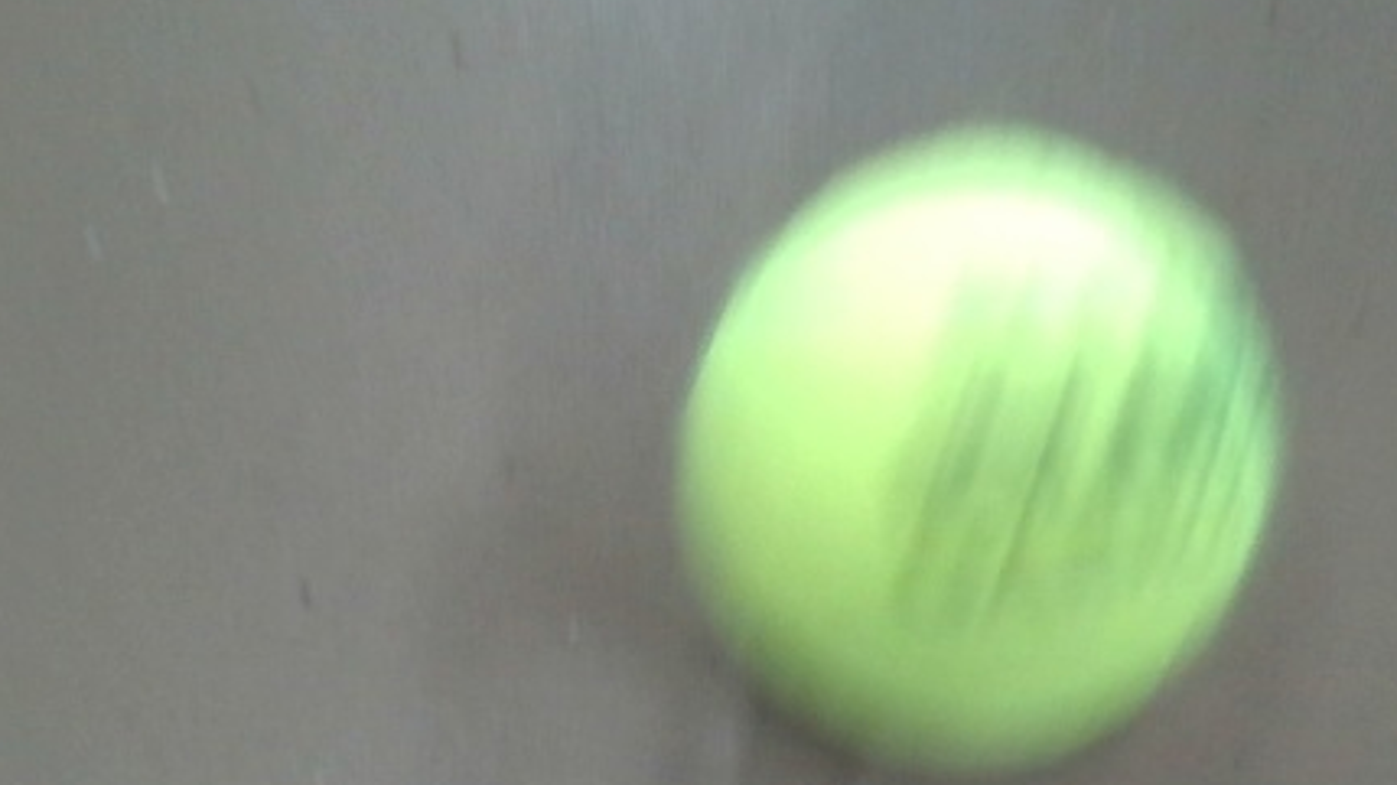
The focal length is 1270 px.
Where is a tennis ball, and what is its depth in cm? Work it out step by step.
Position in the image: (978, 431)
Opposite edges: (852, 748), (1105, 159)
Size in pixels = √((1105 - 852)² + (748 - 159)²) = 641 px
Actual size ≈ 9.4 cm
Distance = focal length · actual size / size in pixels = 1270 · 9.4 / 641 = 18.6 cm
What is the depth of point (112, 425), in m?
0.184
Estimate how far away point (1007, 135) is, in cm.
18.1
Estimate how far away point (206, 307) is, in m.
0.182
